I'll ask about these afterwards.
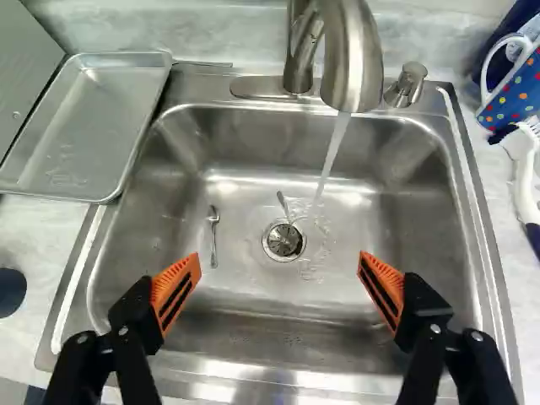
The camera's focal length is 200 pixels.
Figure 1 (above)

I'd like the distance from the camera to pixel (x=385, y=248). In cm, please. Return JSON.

{"value_cm": 47.6}

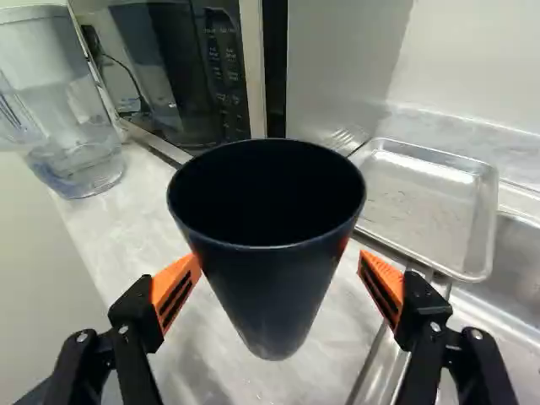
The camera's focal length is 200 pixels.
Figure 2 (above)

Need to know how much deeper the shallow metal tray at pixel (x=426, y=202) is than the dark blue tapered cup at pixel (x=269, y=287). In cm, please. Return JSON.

{"value_cm": 25.6}

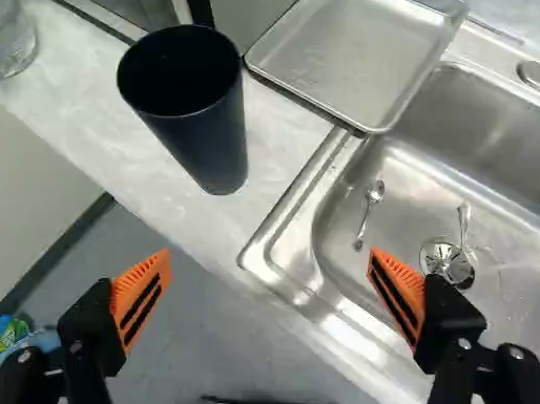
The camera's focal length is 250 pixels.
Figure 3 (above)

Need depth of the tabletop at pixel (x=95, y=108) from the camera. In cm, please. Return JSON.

{"value_cm": 36.5}

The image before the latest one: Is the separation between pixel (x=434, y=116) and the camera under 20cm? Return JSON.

{"value": false}

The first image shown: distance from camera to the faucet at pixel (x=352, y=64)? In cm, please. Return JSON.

{"value_cm": 15.1}

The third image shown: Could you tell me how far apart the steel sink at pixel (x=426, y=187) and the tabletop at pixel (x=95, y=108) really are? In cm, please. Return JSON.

{"value_cm": 63.4}

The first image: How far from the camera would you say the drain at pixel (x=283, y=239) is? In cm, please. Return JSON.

{"value_cm": 51.9}

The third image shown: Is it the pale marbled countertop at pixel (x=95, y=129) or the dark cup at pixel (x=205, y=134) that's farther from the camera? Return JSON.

{"value": "pale marbled countertop"}

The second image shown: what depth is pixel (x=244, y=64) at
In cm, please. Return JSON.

{"value_cm": 16.7}

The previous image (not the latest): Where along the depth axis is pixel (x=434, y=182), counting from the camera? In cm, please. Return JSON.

{"value_cm": 37.9}

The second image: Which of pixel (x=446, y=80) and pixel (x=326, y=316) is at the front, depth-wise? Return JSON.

{"value": "pixel (x=326, y=316)"}

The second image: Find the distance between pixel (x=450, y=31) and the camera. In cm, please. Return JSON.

{"value_cm": 35.4}

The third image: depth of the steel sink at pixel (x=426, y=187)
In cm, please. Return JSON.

{"value_cm": 54.2}

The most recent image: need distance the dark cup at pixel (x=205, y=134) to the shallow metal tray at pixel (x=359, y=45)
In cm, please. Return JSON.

{"value_cm": 35.3}

